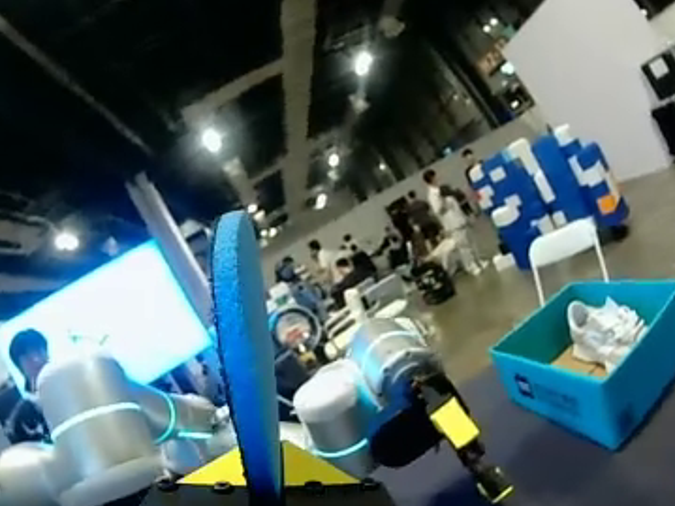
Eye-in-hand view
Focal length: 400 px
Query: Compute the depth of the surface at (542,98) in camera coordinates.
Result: ~5.30 metres
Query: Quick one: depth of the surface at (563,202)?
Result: ~3.63 metres
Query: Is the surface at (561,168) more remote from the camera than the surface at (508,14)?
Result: no
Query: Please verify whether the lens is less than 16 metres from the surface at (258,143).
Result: yes
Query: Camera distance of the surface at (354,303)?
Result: ~3.33 metres
